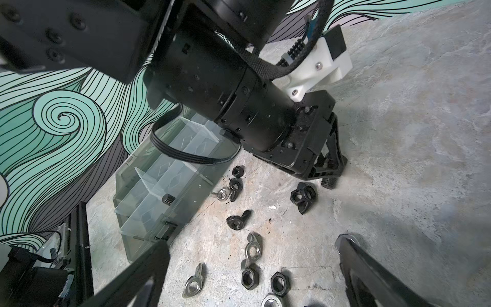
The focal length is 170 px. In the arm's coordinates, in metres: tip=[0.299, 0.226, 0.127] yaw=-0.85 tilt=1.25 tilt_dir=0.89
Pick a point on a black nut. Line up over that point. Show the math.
Black nut: pixel (280, 280)
Spot straight below the gripper: (304, 280)
Error right in the picture ≈ -0.026 m
Error up in the picture ≈ 0.001 m
Picture right, in the arm's axes = (cos(yaw), sin(yaw)) = (cos(-0.85), sin(-0.85)) = (0.660, -0.751)
Picture up, in the arm's axes = (-sin(yaw), cos(yaw)) = (0.751, 0.660)
Move = error right · picture right + error up · picture up = -0.026 · (0.660, -0.751) + 0.001 · (0.751, 0.660) = (-0.016, 0.020) m
New position = tip + move = (0.299, 0.226) + (-0.016, 0.020) = (0.283, 0.246) m
Distance to move = √((-0.016)² + 0.020²) = 0.026 m
Lined up before the move (within 0.02 m)? 0.026 ≥ 0.02, so no
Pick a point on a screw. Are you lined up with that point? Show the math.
Screw: pixel (77, 21)
Spot straight below the gripper: (304, 280)
Error right in the picture ≈ -0.036 m
Error up in the picture ≈ 0.070 m
Picture right, in the arm's axes = (cos(yaw), sin(yaw)) = (cos(-0.85), sin(-0.85)) = (0.660, -0.751)
Picture up, in the arm's axes = (-sin(yaw), cos(yaw)) = (0.751, 0.660)
Move = error right · picture right + error up · picture up = -0.036 · (0.660, -0.751) + 0.070 · (0.751, 0.660) = (0.029, 0.073) m
New position = tip + move = (0.299, 0.226) + (0.029, 0.073) = (0.328, 0.299) m
Distance to move = √(0.029² + 0.073²) = 0.079 m
Lined up (within 0.02 m)? 0.079 ≥ 0.02, so no
